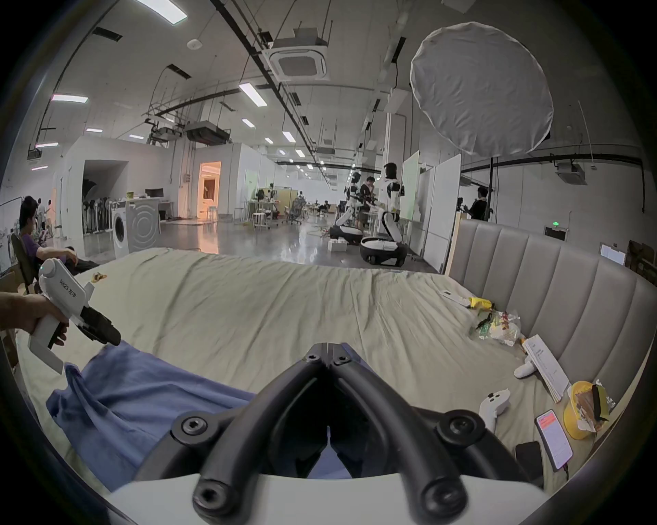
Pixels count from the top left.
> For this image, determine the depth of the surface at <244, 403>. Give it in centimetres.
approx. 24.3 centimetres
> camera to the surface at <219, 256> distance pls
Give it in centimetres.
approx. 95.1 centimetres
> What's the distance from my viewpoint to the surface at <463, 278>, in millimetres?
approx. 842 millimetres
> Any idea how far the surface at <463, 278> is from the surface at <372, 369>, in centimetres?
approx. 78.7 centimetres
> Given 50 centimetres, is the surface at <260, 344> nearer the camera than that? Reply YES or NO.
YES
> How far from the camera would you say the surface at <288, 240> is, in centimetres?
approx. 417.1 centimetres
